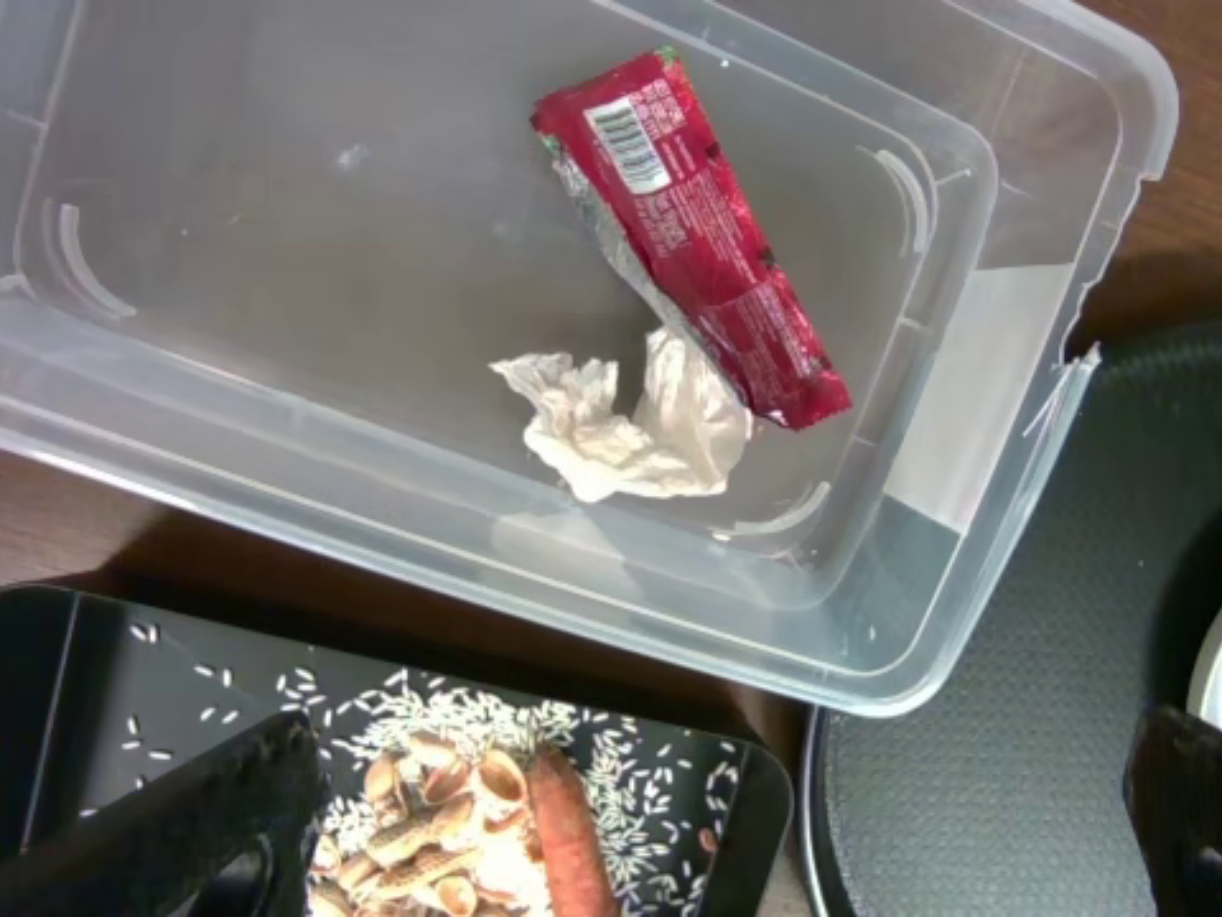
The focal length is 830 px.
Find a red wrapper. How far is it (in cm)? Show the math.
Position in the image: (625, 131)
Edges: (598, 76), (774, 421)
Size in the image = sqrt((774 - 598)^2 + (421 - 76)^2) = 387 px
Physical size ≈ 12.8 cm
Distance from the camera = focal length * physical size / size in the image = 830 * 12.8 / 387 = 27.5 cm
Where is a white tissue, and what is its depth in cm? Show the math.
Position in the image: (660, 457)
Edges: (525, 442), (740, 401)
Size in the image = sqrt((740 - 525)^2 + (442 - 401)^2) = 219 px
Physical size ≈ 7.4 cm
Distance from the camera = focal length * physical size / size in the image = 830 * 7.4 / 219 = 28.0 cm
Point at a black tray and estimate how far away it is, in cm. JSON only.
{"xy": [59, 671], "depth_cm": 28.8}
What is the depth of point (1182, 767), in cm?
8.5
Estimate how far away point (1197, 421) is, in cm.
33.2
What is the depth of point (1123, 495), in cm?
33.2
